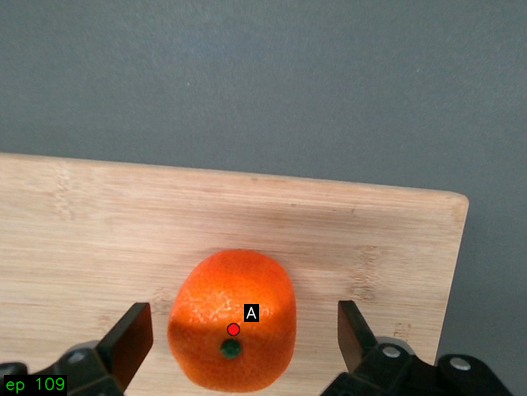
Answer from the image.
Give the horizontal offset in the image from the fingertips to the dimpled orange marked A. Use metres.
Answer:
left by 0.004 m
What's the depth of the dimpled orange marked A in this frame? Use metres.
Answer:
0.142 m
